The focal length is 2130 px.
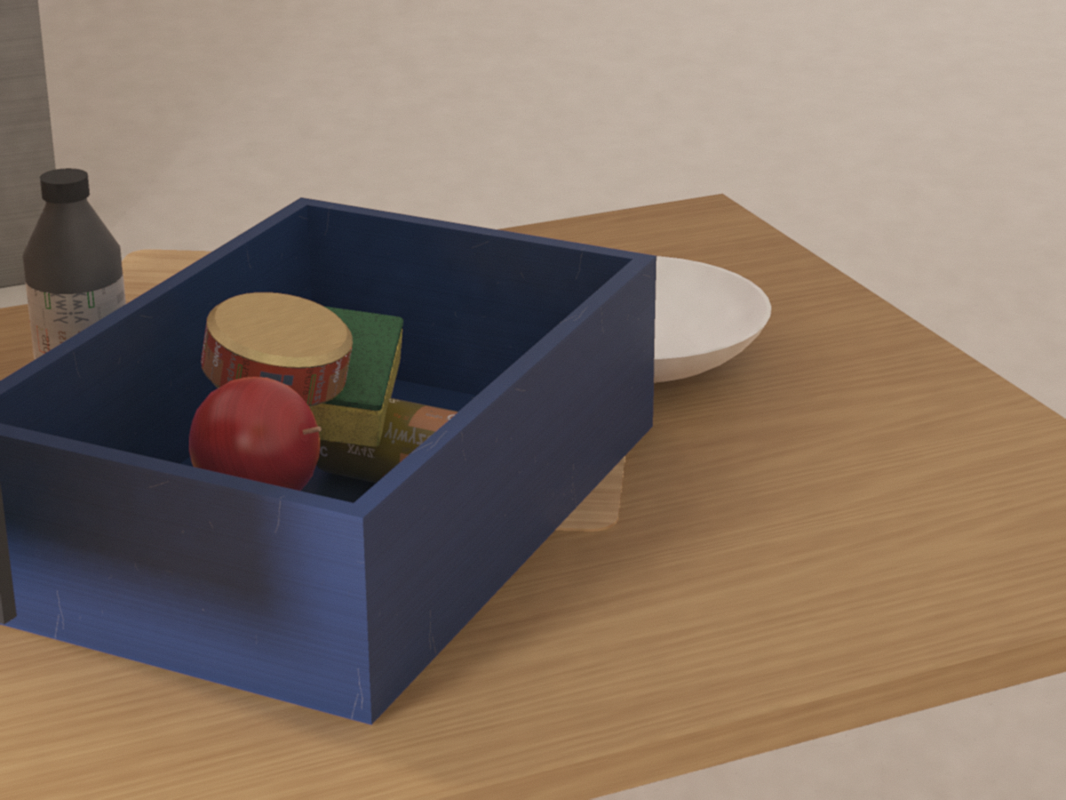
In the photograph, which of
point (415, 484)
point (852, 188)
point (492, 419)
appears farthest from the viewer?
point (852, 188)

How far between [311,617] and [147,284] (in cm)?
61.0

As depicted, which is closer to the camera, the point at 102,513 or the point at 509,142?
the point at 102,513

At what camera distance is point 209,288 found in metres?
1.34

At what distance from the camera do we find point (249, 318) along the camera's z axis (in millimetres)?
1236

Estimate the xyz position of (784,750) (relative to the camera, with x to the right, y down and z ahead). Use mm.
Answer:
(280, 390, 2370)

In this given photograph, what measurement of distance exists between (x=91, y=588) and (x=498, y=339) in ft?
1.23

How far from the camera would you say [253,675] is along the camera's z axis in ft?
3.64

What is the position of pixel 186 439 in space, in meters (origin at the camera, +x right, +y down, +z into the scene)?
(-0.219, 0.025, 1.347)

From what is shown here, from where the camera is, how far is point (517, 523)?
1216mm

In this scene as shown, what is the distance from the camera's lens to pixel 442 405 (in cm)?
142.0

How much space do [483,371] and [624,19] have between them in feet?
12.47

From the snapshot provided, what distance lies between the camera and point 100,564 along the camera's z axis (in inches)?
44.28

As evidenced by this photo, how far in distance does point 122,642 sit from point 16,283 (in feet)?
8.41

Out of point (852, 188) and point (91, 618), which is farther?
point (852, 188)

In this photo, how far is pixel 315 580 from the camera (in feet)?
3.49

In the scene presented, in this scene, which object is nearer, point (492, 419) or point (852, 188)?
point (492, 419)

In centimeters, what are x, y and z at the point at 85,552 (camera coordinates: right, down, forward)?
(-23.6, 8.0, 112.6)

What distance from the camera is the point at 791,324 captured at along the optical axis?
5.093 ft

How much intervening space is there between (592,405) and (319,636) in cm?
28.1

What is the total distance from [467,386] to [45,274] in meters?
0.29

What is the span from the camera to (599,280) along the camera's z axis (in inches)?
53.46

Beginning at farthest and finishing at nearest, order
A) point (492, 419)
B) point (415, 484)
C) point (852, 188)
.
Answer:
point (852, 188) → point (492, 419) → point (415, 484)
